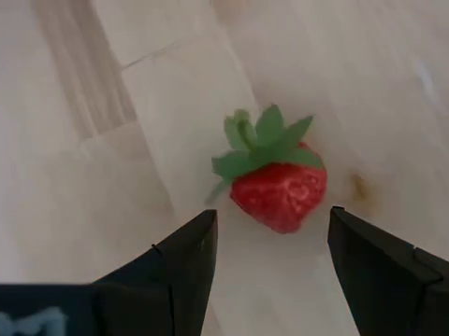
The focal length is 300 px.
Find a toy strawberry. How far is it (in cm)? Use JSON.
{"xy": [271, 169], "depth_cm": 11.0}
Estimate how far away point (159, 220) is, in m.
0.123
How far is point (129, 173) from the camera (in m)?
0.123
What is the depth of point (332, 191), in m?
0.114
